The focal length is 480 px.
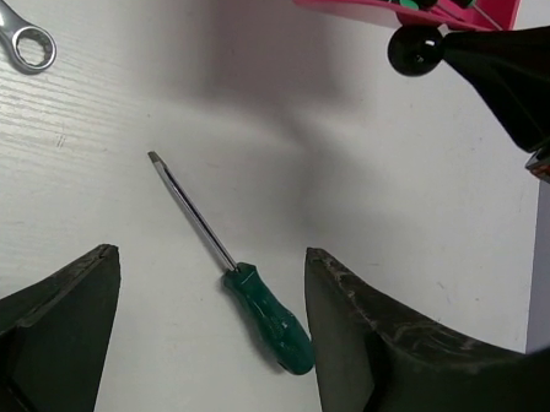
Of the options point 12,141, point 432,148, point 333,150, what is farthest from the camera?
point 432,148

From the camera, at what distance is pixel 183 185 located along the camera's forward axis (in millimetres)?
311

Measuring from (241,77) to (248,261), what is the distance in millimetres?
132

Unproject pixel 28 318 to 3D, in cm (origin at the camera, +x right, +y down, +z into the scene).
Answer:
(-4.5, 2.1, 8.4)

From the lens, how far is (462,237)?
1.827 ft

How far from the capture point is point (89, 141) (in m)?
0.27

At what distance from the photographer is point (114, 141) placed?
10.98 inches

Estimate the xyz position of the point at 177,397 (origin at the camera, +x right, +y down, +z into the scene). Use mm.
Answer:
(-65, 127, 313)

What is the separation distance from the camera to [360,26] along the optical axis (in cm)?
42.8

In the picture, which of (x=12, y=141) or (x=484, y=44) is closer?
(x=12, y=141)

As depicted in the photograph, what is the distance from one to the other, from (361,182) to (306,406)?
19.5 cm

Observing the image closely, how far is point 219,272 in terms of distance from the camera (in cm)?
33.3

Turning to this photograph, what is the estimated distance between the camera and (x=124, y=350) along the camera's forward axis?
287 millimetres

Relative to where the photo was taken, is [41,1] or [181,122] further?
[181,122]

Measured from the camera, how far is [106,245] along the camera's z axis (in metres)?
0.14

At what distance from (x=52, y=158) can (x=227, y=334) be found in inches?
6.69

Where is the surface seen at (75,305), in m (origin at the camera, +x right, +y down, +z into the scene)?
(-0.045, 0.022, 0.104)

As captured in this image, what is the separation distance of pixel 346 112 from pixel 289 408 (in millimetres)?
249

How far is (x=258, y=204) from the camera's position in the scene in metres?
0.35

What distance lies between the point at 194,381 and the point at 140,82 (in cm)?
20.0

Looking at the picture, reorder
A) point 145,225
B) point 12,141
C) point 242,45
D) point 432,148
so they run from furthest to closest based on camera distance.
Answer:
1. point 432,148
2. point 242,45
3. point 145,225
4. point 12,141

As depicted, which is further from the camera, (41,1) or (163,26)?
(163,26)
